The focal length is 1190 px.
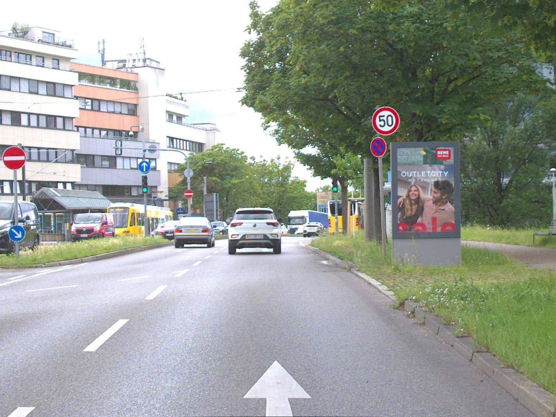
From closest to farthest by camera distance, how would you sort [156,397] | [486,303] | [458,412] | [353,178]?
[458,412] < [156,397] < [486,303] < [353,178]

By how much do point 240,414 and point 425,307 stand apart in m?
6.54

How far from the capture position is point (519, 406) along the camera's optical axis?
840 centimetres

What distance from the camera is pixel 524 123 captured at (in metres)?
72.1

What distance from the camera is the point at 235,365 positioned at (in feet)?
34.5

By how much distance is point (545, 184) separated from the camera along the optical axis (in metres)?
73.0

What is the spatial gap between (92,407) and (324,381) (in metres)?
2.02

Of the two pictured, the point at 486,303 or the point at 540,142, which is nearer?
the point at 486,303

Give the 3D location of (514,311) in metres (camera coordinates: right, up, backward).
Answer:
(2.48, -1.08, -12.54)

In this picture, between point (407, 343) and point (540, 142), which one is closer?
point (407, 343)

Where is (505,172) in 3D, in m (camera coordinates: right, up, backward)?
(13.53, 2.09, -70.79)

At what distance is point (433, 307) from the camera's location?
14199 mm

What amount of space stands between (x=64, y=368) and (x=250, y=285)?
10.2m

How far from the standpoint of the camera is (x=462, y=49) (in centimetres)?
2614

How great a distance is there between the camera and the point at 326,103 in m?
34.3

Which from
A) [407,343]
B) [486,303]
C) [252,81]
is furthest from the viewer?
[252,81]

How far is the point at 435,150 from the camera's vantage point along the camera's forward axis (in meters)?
24.2

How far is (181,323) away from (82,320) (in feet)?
4.32

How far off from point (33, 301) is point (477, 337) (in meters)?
7.90

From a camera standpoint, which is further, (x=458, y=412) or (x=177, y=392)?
(x=177, y=392)

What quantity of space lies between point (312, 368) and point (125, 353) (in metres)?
1.99

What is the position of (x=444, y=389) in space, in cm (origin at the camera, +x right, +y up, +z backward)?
(130, -139, -925)

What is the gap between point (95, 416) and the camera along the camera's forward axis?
8.09 m
